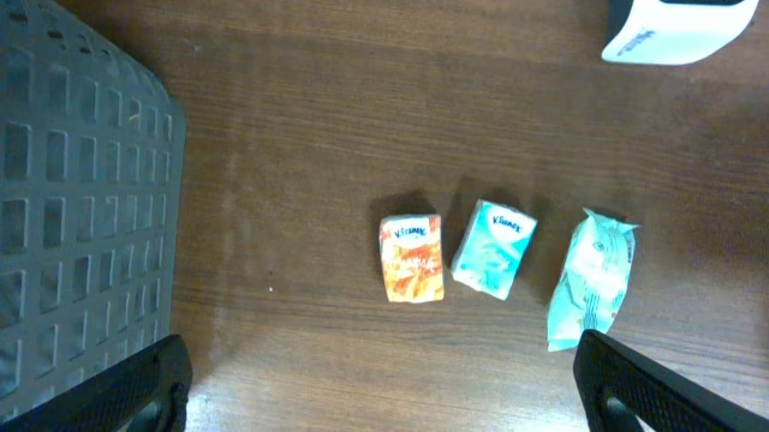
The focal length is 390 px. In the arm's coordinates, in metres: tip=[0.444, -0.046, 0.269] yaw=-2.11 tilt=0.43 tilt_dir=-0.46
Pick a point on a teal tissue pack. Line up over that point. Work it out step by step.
Teal tissue pack: at (500, 229)
Where the gripper would land: (396, 248)
Error right in the picture ≈ 0.090 m
Error up in the picture ≈ 0.018 m
Picture right, in the arm's axes = (cos(yaw), sin(yaw)) = (cos(-2.11), sin(-2.11)) = (-0.513, -0.858)
Picture up, in the arm's axes = (-sin(yaw), cos(yaw)) = (0.858, -0.513)
Move = error right × picture right + error up × picture up = 0.090 × (-0.513, -0.858) + 0.018 × (0.858, -0.513) = (-0.031, -0.086) m
New position = tip + move = (0.444, -0.046) + (-0.031, -0.086) = (0.413, -0.132) m
Distance to move = √((-0.031)² + (-0.086)²) = 0.091 m
Already lined up (within 0.02 m)? 0.091 ≥ 0.02, so no
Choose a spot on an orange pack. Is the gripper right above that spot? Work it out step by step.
Orange pack: at (410, 233)
Where the gripper would land: (396, 248)
Error right in the picture ≈ 0.012 m
Error up in the picture ≈ 0.013 m
Picture right, in the arm's axes = (cos(yaw), sin(yaw)) = (cos(-2.11), sin(-2.11)) = (-0.513, -0.858)
Picture up, in the arm's axes = (-sin(yaw), cos(yaw)) = (0.858, -0.513)
Move = error right × picture right + error up × picture up = 0.012 × (-0.513, -0.858) + 0.013 × (0.858, -0.513) = (0.005, -0.017) m
New position = tip + move = (0.444, -0.046) + (0.005, -0.017) = (0.449, -0.063) m
Distance to move = √(0.005² + (-0.017)²) = 0.018 m
Lined up (within 0.02 m)? 0.018 < 0.02, so yes
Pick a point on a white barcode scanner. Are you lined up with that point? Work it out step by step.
White barcode scanner: at (666, 31)
Where the gripper would land: (396, 248)
Error right in the picture ≈ 0.209 m
Error up in the picture ≈ 0.175 m
Picture right, in the arm's axes = (cos(yaw), sin(yaw)) = (cos(-2.11), sin(-2.11)) = (-0.513, -0.858)
Picture up, in the arm's axes = (-sin(yaw), cos(yaw)) = (0.858, -0.513)
Move = error right × picture right + error up × picture up = 0.209 × (-0.513, -0.858) + 0.175 × (0.858, -0.513) = (0.043, -0.269) m
New position = tip + move = (0.444, -0.046) + (0.043, -0.269) = (0.487, -0.315) m
Distance to move = √(0.043² + (-0.269)²) = 0.272 m
Lined up (within 0.02 m)? 0.272 ≥ 0.02, so no
